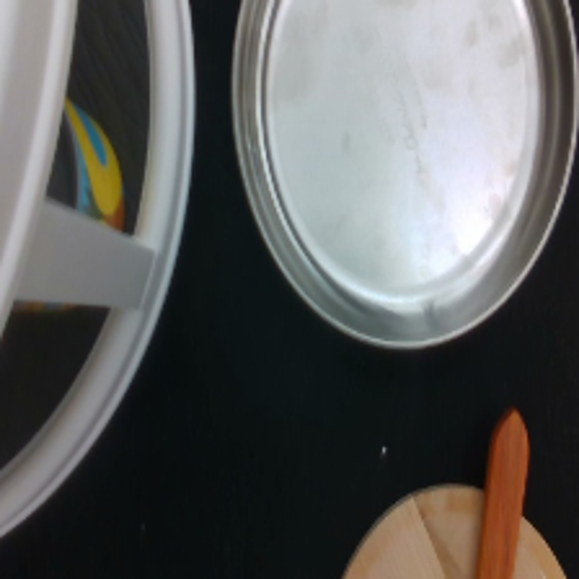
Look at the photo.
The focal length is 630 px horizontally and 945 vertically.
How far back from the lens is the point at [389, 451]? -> The point at [389, 451] sits about 316 mm away.
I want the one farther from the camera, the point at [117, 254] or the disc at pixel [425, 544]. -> Looks like the disc at pixel [425, 544].
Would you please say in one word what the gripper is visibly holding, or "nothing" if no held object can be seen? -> Nothing
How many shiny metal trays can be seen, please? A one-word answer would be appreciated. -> One
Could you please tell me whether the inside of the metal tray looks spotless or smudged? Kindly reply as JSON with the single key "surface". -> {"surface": "smudged"}
